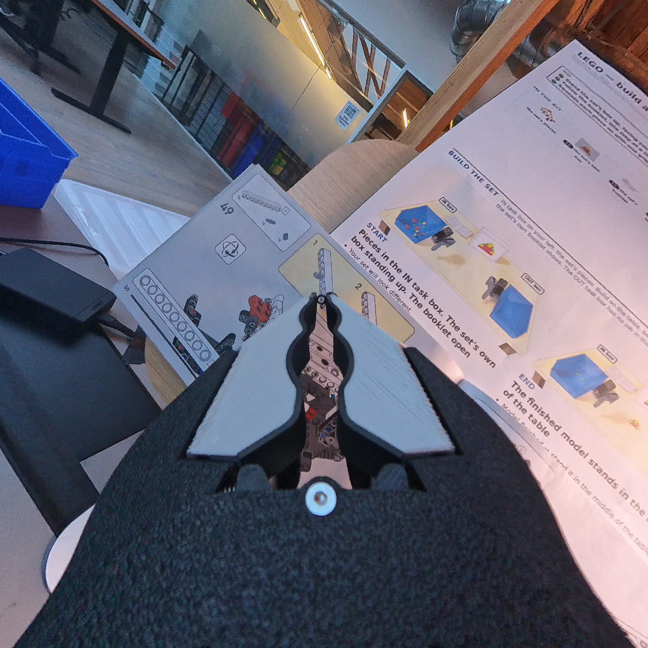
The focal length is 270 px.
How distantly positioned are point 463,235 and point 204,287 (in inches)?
6.70

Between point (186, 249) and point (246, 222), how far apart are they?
1.67 inches

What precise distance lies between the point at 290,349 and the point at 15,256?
391mm

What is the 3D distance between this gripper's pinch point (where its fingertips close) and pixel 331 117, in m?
4.309

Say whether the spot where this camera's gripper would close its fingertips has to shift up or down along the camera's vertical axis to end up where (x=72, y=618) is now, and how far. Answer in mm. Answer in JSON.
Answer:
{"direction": "down", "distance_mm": 58}

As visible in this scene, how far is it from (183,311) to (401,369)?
0.142 meters

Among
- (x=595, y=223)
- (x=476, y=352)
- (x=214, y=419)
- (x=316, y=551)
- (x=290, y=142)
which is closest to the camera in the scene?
(x=316, y=551)

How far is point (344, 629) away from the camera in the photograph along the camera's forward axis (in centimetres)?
3.8

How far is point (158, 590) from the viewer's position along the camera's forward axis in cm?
4.1

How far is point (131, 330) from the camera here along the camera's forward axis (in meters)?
0.348

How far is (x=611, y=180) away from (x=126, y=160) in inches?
118.55

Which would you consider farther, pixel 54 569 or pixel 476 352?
pixel 54 569

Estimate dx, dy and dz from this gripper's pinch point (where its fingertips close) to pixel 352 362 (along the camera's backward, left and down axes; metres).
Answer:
(0.062, -0.010, 0.027)

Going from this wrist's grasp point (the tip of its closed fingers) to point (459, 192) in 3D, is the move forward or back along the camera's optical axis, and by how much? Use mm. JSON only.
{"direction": "forward", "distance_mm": 29}

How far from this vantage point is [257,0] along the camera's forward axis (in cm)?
367.1

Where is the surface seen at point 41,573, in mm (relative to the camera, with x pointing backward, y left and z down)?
(-185, 192, 170)

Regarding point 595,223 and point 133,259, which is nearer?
point 595,223

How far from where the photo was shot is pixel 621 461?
0.156 m

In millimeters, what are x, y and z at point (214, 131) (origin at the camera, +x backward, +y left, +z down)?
(-4317, 1744, -3057)

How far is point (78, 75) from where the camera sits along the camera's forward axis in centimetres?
272.9

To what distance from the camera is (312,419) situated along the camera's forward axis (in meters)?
0.158

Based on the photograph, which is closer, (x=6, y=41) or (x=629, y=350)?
(x=629, y=350)

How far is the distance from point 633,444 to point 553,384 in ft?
0.176

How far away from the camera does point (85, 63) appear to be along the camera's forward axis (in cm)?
310.0

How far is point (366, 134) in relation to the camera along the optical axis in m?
4.383

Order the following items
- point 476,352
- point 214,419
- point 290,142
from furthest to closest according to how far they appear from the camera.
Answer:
point 290,142 > point 476,352 > point 214,419

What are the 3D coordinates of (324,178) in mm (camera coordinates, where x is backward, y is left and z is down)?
(-187, -1, -100)
